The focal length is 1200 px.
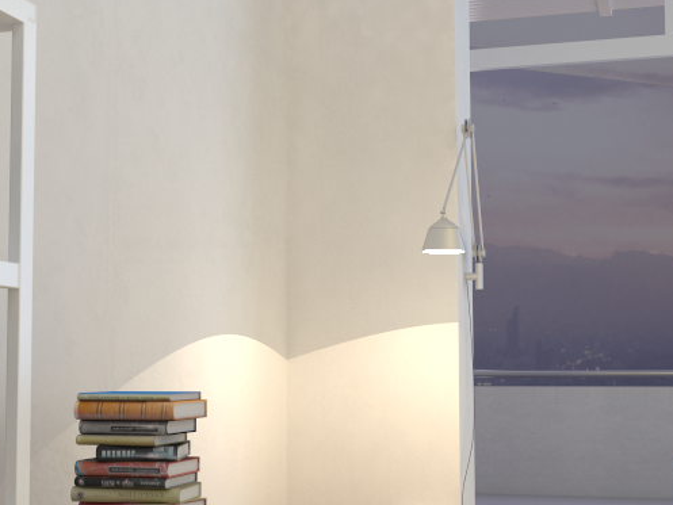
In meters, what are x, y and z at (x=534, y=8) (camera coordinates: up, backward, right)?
(1.76, -8.75, 1.43)

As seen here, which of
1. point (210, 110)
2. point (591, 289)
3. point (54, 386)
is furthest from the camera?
point (591, 289)

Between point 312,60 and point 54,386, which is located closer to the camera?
point 54,386

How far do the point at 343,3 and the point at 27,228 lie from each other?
3100 mm

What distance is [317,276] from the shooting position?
489cm

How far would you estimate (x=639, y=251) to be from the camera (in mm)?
13023

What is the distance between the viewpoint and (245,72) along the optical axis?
14.9 feet

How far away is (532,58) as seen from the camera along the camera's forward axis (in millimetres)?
7342

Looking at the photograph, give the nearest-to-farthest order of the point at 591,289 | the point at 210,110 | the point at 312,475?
the point at 210,110
the point at 312,475
the point at 591,289

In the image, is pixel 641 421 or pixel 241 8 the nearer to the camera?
pixel 241 8

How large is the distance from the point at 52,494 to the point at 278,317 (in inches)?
73.8

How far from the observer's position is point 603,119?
42.6 ft

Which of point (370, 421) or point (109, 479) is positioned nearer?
point (109, 479)

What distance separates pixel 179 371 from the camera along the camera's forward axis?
151 inches

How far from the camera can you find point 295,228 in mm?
4937

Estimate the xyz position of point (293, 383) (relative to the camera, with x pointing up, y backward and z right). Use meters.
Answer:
(-0.54, -4.88, -0.18)

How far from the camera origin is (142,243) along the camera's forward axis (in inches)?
142

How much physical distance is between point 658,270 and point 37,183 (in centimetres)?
1096

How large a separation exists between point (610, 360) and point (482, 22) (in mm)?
3861

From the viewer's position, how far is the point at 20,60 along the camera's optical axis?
2.09m

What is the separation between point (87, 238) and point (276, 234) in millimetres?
1621

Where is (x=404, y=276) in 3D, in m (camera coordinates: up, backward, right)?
(-0.10, -4.80, 0.27)

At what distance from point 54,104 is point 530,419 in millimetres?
5748
